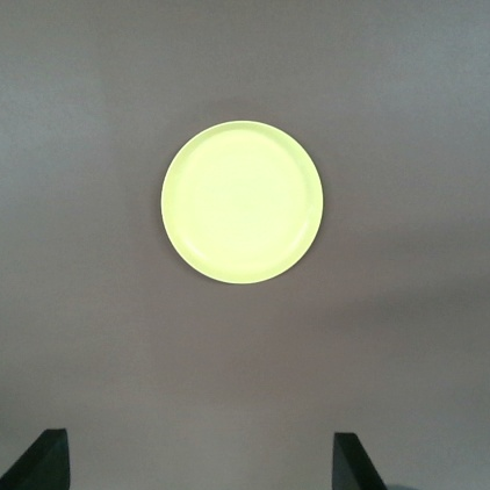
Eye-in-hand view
- can see the yellow plate: 1
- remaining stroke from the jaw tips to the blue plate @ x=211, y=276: not in frame
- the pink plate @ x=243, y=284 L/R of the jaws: pink plate not found
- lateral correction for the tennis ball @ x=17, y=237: not in frame
